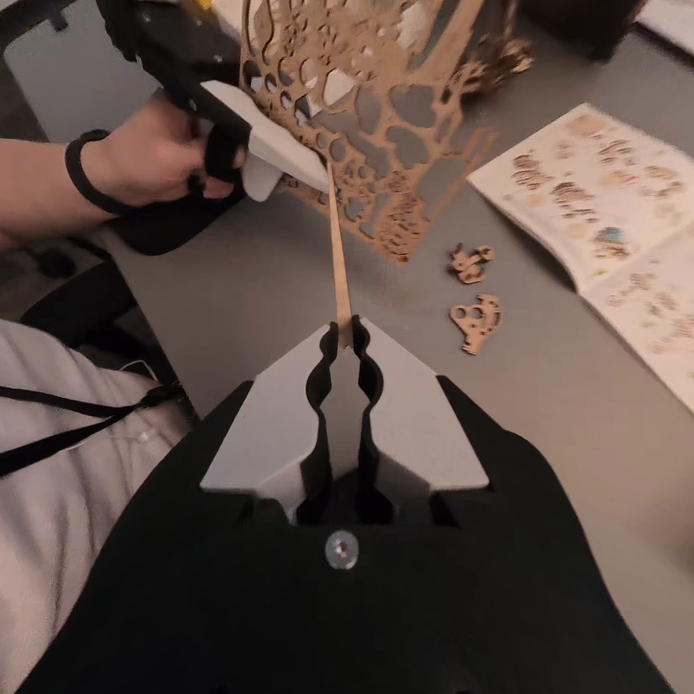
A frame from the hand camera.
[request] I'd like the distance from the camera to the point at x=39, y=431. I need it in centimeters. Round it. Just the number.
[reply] 22
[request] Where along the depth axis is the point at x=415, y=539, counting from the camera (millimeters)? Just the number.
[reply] 51
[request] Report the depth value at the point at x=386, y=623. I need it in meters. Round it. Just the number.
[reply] 0.04
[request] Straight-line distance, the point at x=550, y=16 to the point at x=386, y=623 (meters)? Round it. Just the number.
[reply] 0.51
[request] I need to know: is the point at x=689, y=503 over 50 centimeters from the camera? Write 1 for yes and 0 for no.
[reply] 0
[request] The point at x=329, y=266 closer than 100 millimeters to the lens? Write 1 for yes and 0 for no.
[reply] 0
